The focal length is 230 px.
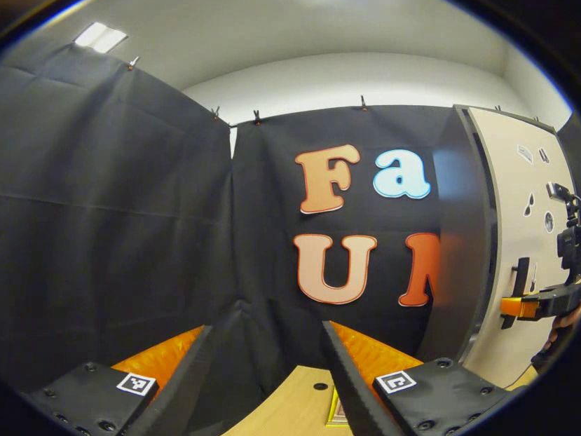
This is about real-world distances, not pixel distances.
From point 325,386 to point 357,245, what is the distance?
2.120ft

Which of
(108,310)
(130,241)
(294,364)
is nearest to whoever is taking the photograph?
(108,310)

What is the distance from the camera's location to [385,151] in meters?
0.853

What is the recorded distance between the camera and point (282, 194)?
3.194 feet

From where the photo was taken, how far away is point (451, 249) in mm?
500

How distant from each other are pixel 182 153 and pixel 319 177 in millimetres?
577

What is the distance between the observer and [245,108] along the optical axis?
1967mm

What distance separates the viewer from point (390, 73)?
1.571m

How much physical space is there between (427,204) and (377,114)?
52.9 centimetres

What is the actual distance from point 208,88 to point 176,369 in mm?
2951

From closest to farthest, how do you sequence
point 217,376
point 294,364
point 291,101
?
1. point 217,376
2. point 294,364
3. point 291,101

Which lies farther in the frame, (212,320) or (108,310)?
(212,320)

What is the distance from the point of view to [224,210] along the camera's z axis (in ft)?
3.184

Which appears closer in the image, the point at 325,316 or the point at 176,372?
the point at 176,372

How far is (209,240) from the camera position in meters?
0.864

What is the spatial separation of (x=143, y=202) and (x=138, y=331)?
0.468 m

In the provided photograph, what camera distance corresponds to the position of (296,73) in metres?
1.865

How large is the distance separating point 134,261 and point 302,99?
1.963 meters

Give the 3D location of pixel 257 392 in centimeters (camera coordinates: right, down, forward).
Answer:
(-13.3, 100.5, 79.7)

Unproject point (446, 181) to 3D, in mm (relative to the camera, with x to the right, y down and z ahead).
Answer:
(469, -125, 539)

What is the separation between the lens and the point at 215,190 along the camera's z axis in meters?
0.943

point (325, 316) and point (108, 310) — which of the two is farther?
point (325, 316)

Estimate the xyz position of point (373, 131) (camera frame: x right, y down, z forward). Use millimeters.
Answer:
(385, -444, 902)
